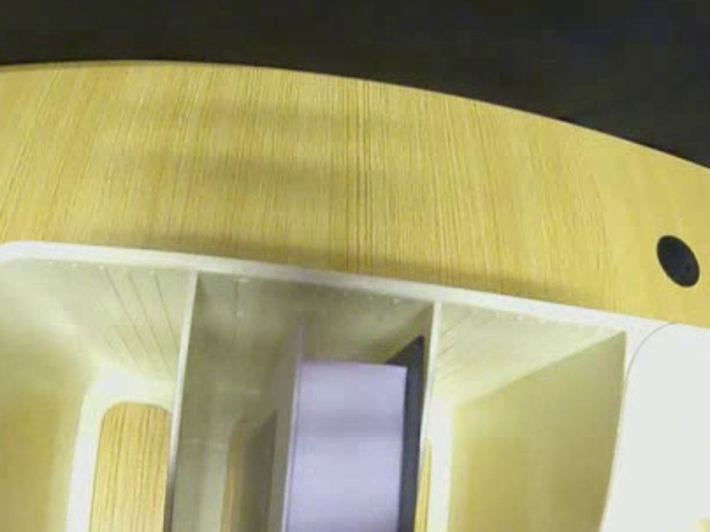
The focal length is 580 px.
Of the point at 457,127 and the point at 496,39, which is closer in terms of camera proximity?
the point at 496,39

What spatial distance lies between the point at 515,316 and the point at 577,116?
0.353 m

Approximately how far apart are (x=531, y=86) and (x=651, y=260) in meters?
0.194

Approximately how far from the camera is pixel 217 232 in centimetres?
37.6

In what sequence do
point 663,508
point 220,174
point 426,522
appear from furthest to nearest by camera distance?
point 220,174 → point 426,522 → point 663,508

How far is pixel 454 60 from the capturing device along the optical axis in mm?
400

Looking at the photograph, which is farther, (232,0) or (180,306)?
(232,0)

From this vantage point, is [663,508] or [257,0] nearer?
[663,508]

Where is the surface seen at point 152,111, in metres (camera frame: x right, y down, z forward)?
(-0.152, -0.141, 0.408)

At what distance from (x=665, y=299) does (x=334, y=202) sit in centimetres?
29.4

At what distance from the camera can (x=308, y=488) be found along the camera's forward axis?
13.4 centimetres

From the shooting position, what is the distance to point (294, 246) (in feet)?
1.258

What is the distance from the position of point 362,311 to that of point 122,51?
34.9 centimetres

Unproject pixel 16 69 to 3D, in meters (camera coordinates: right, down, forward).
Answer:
(-0.280, -0.208, 0.402)

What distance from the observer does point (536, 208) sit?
44.3cm

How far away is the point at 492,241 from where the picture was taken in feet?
1.377

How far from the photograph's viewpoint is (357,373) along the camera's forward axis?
0.149 metres

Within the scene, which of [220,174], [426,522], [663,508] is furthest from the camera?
[220,174]

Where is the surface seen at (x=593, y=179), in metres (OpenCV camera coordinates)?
(0.212, -0.093, 0.472)

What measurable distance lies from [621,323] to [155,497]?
10.77 inches

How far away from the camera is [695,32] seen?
0.949ft

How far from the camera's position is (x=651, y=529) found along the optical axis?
0.597 ft

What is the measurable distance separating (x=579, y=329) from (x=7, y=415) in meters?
0.244
